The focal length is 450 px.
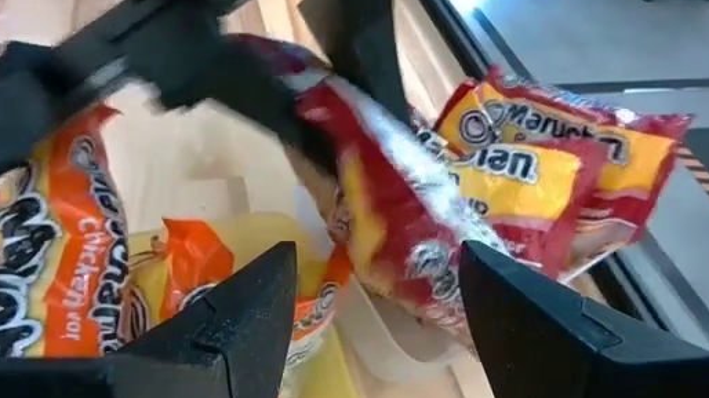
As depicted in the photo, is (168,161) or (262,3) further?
(262,3)

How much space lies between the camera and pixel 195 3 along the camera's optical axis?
4.58 inches

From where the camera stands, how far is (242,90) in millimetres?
123

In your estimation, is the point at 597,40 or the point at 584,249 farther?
the point at 597,40

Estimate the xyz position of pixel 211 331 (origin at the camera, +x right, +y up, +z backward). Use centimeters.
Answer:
(-2.1, -1.9, -6.5)

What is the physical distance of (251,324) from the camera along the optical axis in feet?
0.230

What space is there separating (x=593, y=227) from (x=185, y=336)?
9.38 inches

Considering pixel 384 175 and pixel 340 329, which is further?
pixel 340 329

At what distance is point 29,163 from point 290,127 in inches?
3.10

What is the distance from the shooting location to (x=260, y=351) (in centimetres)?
7.5

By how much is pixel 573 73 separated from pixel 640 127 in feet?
6.981

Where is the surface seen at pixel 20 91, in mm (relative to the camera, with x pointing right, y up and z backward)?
(-80, 26, -105)

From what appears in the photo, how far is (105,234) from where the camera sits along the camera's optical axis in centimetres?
13.1

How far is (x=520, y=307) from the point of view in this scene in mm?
85

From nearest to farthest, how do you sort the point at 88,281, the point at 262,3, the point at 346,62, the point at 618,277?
the point at 88,281 < the point at 346,62 < the point at 618,277 < the point at 262,3

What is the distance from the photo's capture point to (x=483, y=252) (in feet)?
0.337

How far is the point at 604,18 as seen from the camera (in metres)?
2.513

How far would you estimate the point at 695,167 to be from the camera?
1822 millimetres

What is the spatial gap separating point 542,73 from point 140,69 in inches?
86.74

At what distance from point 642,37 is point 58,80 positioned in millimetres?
2982

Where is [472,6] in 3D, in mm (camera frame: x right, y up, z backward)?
(616, 1009, -2333)

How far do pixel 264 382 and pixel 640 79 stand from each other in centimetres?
260.0

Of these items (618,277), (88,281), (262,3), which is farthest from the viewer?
(262,3)
